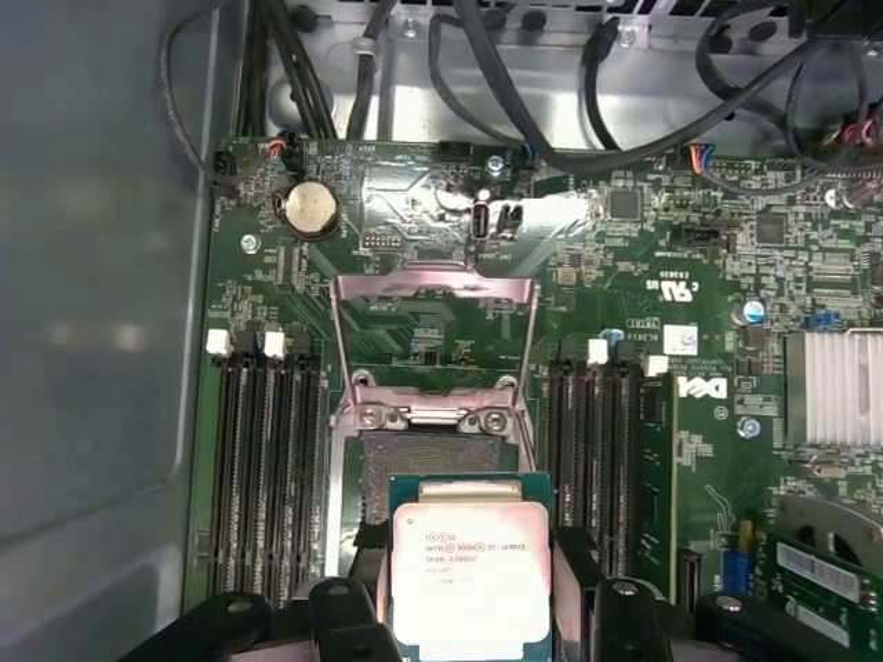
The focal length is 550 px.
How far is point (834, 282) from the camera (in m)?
0.214
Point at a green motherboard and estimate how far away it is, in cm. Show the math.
Position in the image: (691, 279)
Edges: (200, 373), (784, 373)
Size in the image = 784 - 200 = 584 px
True size ≈ 22.6 cm
Distance = focal length × true size / size in the image = 550 × 22.6 / 584 = 21.3 cm
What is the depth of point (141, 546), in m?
0.179
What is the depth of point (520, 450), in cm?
20.6
